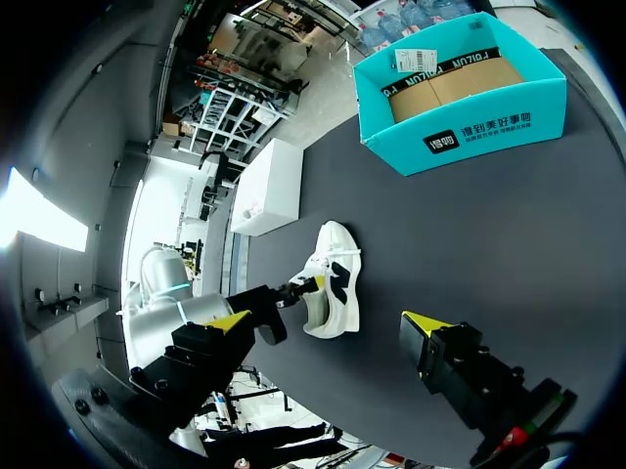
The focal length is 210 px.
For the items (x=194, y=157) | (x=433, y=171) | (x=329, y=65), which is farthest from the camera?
(x=194, y=157)

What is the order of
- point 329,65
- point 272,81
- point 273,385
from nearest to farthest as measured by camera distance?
point 273,385 < point 329,65 < point 272,81

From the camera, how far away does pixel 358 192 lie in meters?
0.527

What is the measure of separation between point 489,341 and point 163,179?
5467 millimetres

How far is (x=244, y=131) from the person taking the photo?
12.653ft

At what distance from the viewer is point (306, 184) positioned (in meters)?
0.722

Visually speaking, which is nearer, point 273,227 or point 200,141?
point 273,227

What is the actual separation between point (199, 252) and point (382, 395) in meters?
3.936

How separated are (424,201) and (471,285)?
194mm

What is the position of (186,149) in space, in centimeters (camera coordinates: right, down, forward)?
(-339.8, -218.3, 372.6)

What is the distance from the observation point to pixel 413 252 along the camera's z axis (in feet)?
1.279

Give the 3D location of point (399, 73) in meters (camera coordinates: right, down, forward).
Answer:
(0.189, -0.438, 0.381)

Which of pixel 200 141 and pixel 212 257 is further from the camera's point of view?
pixel 200 141

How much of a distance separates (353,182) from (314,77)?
11.338 feet

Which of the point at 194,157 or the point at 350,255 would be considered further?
the point at 194,157

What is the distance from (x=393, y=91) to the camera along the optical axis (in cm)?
44.7

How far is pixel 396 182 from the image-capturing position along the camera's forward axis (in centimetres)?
44.3

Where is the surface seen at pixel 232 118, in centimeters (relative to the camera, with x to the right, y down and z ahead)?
(-202.8, -259.7, 346.8)

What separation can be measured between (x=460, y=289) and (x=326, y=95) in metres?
2.920

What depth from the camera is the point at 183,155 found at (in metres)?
3.829

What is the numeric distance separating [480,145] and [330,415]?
779 millimetres

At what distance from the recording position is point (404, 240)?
1.342ft

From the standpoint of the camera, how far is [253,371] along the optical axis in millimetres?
1757
